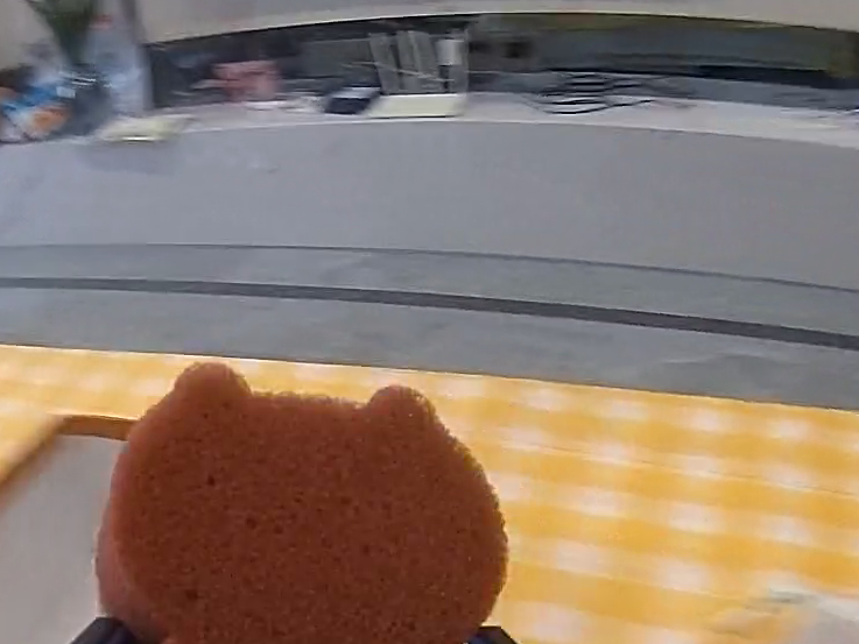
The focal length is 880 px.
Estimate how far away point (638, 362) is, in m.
1.393
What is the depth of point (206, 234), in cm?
208.8
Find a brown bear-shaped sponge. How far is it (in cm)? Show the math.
Position in the image: (302, 582)
Opposite edges: (110, 611), (482, 623)
Span in the image = sqrt((482 - 110)^2 + (623 - 611)^2) = 372 px
Actual span: about 5.2 cm
Depth = focal length * actual span / span in the image = 880 * 5.2 / 372 = 12.3 cm
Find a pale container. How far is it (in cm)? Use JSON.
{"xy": [851, 642], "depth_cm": 33.4}
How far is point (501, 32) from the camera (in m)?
1.739
